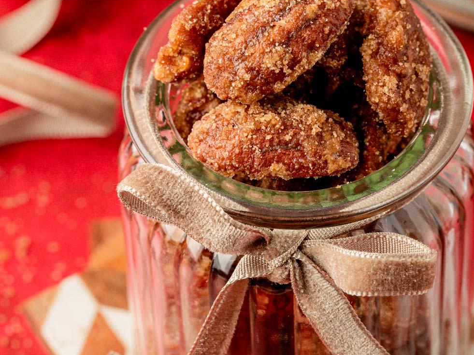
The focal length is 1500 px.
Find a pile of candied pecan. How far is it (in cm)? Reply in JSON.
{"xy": [296, 76], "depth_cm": 29.1}
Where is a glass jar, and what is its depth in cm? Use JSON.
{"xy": [273, 334], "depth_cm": 31.7}
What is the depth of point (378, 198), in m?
0.292
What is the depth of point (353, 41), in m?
0.307
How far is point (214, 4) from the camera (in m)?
0.302
